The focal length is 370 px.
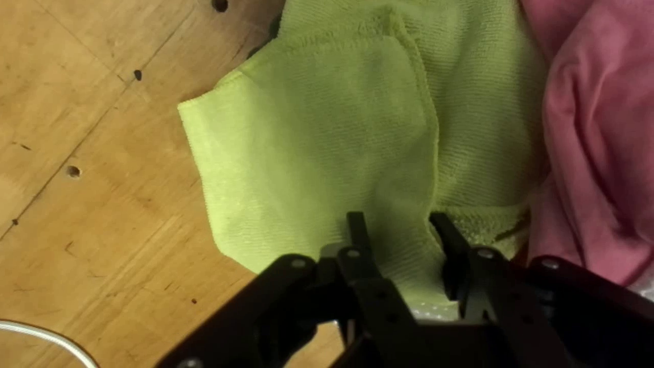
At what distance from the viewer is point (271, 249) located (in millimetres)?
213

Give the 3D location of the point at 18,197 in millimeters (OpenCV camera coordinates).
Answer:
(-233, 8, 281)

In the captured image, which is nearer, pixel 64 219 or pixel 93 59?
pixel 93 59

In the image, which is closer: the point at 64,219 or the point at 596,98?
the point at 596,98

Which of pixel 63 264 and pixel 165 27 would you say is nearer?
pixel 165 27

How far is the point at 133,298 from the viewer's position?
0.316 m

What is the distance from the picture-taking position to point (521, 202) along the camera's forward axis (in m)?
0.169

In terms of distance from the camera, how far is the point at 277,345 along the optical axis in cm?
10.5

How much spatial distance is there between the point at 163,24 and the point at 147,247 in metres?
0.166

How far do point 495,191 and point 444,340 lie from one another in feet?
0.325

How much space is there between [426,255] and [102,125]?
23.3 cm

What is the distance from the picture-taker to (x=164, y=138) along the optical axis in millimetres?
258

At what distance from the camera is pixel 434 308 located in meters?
0.147

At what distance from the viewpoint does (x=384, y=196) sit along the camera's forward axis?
0.169 metres

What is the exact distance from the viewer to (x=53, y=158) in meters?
0.268

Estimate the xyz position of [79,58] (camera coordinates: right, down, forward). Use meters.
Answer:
(-0.158, -0.082, 0.239)

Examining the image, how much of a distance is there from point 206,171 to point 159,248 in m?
0.103

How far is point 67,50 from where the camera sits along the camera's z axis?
0.237m

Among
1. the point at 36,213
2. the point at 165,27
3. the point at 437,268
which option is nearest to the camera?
the point at 437,268

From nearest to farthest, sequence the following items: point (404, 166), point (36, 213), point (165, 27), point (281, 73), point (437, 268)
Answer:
point (437, 268)
point (404, 166)
point (281, 73)
point (165, 27)
point (36, 213)

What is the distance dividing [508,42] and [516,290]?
0.124 m

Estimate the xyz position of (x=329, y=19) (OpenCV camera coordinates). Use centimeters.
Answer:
(0.1, -8.5, 19.1)

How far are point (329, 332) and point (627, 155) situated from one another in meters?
0.252
